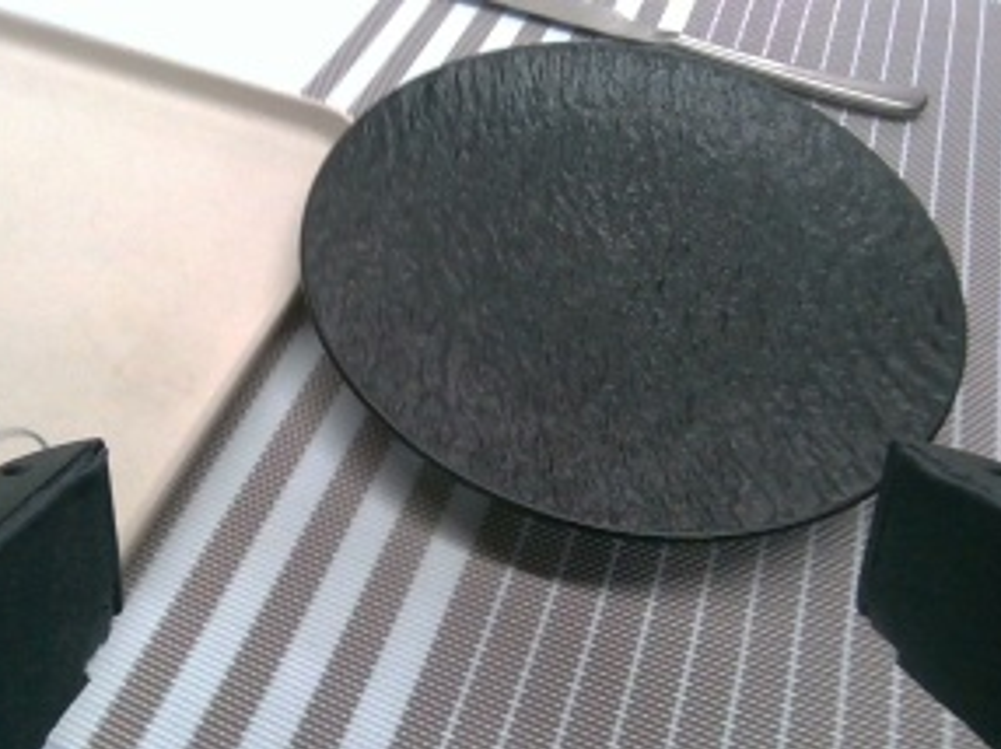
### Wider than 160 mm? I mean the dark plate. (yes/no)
Yes

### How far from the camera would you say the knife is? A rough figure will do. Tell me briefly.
I'd estimate 315 mm.

